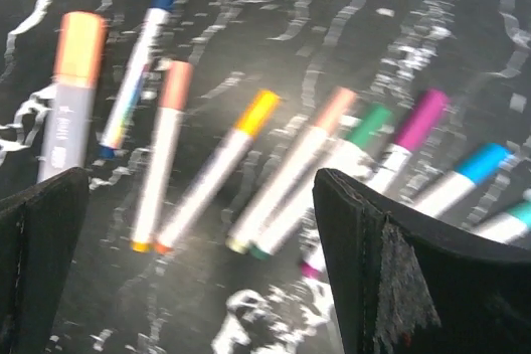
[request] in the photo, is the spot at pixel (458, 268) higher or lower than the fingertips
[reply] lower
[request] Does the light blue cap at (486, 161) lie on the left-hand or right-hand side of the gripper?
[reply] right
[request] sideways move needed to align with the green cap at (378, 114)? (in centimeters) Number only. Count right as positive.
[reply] 11
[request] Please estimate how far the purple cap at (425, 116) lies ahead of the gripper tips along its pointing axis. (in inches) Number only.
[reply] 3
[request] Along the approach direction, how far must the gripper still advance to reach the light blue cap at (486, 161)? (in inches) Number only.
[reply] 2
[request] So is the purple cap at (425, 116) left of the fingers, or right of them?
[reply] right
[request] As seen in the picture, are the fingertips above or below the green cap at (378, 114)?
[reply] below
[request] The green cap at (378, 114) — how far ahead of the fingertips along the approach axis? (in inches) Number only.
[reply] 3
